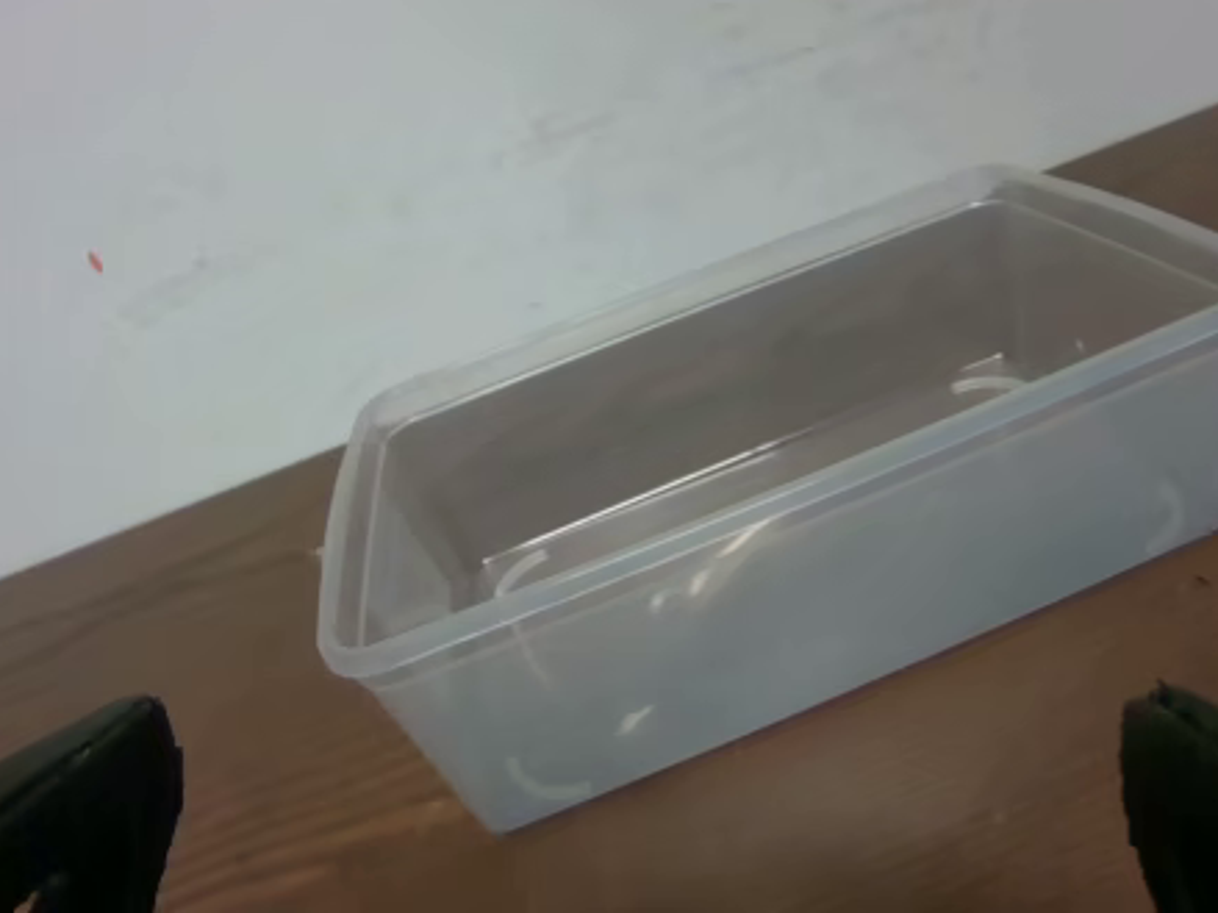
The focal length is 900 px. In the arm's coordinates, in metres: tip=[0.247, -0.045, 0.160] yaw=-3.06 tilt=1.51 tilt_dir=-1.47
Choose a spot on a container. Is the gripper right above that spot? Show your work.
Container: at (961, 473)
Spot straight below the gripper: below the image
Error right in the image ≈ 0.060 m
Error up in the image ≈ 0.162 m
Image right, in the arm's axes = (cos(yaw), sin(yaw)) = (cos(-3.06), sin(-3.06)) = (-0.997, -0.082)
Image up, in the arm's axes = (-sin(yaw), cos(yaw)) = (0.082, -0.997)
Move = error right * image right + error up * image up = 0.060 * (-0.997, -0.082) + 0.162 * (0.082, -0.997) = (-0.047, -0.166) m
Goal = tip + move = (0.247, -0.045) + (-0.047, -0.166) = (0.200, -0.211) m
Length of the move = sqrt((-0.047)^2 + (-0.166)^2) = 0.173 m
Lined up (within 0.02 m)? 0.173 >= 0.02, so no
